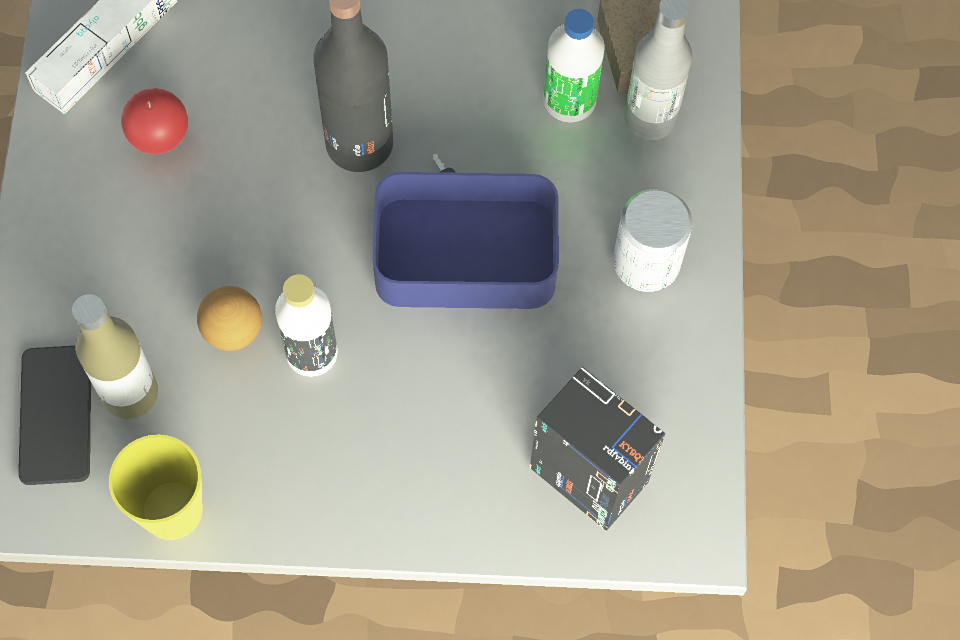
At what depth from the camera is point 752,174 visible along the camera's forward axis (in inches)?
106.86

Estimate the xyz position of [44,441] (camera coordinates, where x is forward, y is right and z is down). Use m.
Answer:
(1.856, -0.452, 0.126)

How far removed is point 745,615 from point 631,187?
75.8cm

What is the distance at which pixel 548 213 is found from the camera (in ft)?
6.453

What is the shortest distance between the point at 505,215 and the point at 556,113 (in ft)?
0.445

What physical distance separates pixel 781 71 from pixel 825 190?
21.2 centimetres

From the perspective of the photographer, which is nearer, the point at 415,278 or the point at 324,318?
the point at 324,318

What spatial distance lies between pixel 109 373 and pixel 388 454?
0.997 ft

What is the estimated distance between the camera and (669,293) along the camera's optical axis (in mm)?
1936

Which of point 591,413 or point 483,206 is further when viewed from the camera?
point 483,206

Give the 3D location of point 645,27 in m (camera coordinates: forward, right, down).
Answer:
(2.009, 0.186, -0.329)

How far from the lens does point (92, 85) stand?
2.020 m

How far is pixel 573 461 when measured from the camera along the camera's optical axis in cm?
173.2

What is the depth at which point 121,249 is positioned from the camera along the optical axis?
1.947 metres

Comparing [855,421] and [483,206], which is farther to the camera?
[855,421]

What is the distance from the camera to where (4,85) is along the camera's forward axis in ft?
9.035

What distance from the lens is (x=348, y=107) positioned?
184.8cm
